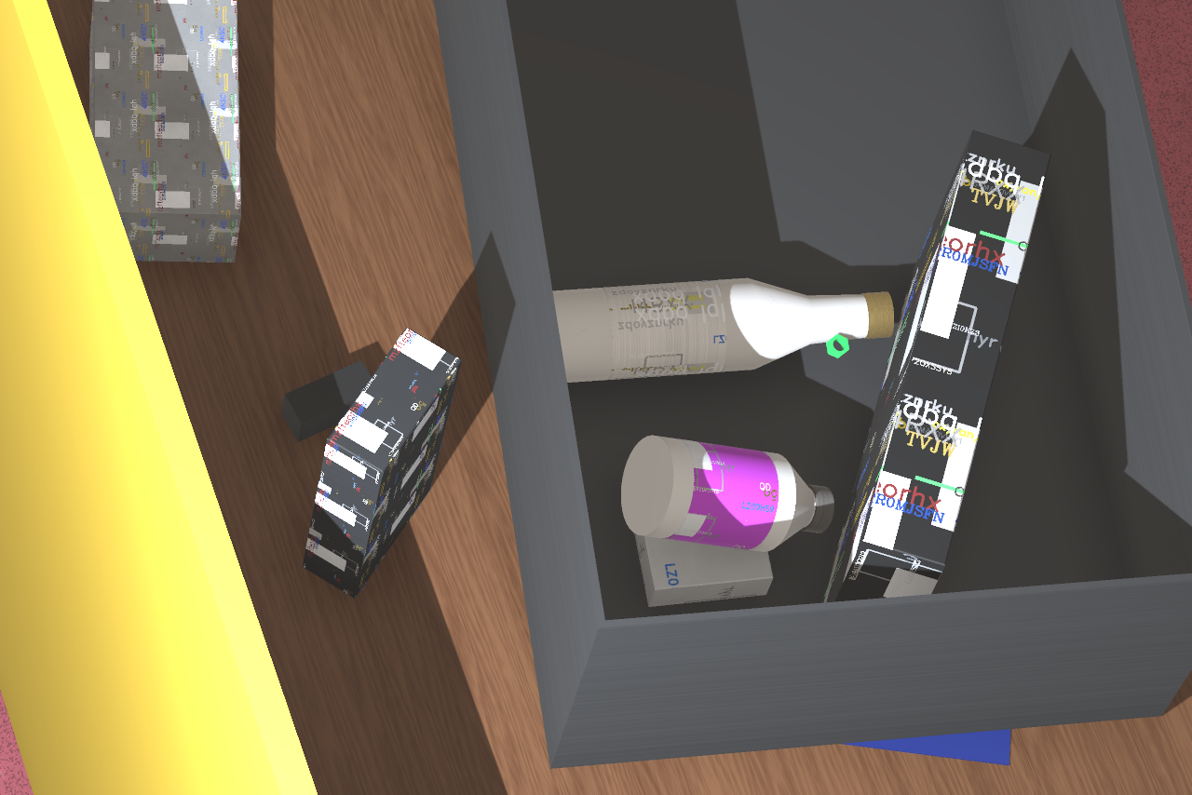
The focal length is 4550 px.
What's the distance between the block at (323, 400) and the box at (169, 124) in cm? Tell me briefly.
21cm or so.
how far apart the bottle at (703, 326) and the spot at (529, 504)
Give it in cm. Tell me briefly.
Estimated: 18cm.
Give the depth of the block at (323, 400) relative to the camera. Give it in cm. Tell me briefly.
291cm, roughly.
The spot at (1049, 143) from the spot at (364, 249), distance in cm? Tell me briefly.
Roughly 47cm in a straight line.
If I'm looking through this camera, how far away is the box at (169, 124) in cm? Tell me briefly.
294cm from the camera.
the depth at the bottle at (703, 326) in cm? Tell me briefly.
Depth: 293cm.
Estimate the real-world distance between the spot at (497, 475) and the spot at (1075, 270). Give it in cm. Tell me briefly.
About 42cm.
